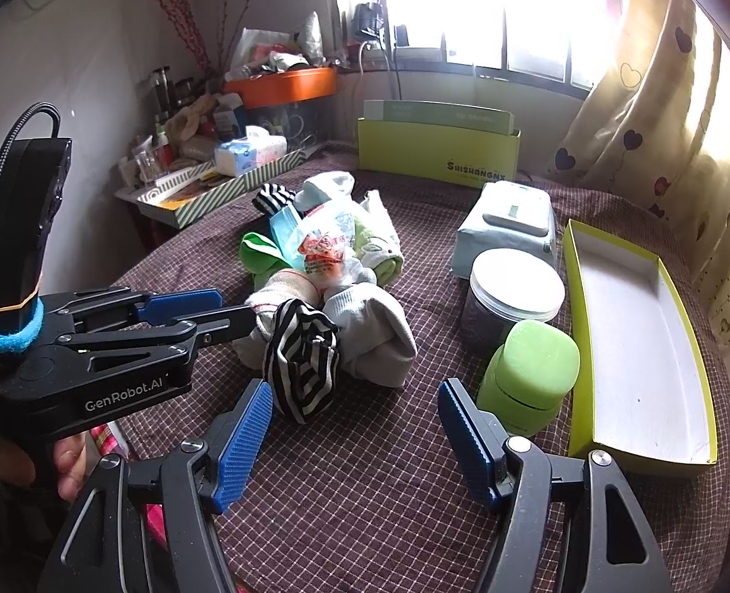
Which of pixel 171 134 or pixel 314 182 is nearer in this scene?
pixel 314 182

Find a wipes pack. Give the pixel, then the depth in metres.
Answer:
(506,226), 0.245 metres

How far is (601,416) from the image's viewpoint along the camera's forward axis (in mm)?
163

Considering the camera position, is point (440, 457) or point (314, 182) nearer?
point (440, 457)

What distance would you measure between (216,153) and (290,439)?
618 mm

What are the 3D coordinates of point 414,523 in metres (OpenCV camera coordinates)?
(0.029, 0.125, 0.132)

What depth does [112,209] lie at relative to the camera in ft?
2.65

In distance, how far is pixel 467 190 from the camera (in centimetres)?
43.6

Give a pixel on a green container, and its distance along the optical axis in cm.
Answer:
[531,374], 13.8 cm

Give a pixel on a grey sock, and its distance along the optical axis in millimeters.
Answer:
[378, 335], 192 millimeters

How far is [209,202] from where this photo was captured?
458 millimetres

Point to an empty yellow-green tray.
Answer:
[639, 364]

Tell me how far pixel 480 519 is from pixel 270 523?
12.1 centimetres

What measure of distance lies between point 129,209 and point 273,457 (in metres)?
1.17

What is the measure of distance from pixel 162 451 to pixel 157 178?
0.72 meters

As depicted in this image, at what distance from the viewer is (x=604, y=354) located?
0.20 meters

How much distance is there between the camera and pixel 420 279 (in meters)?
0.29

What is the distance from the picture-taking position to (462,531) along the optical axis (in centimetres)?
12.6

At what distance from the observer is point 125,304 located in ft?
0.46

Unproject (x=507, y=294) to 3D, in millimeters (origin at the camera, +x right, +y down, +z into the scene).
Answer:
(92, -2, 182)

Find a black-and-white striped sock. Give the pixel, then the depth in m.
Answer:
(301, 359), 0.184 m

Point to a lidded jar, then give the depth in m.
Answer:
(514,295), 0.181 m

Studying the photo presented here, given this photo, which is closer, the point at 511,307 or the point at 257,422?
the point at 257,422
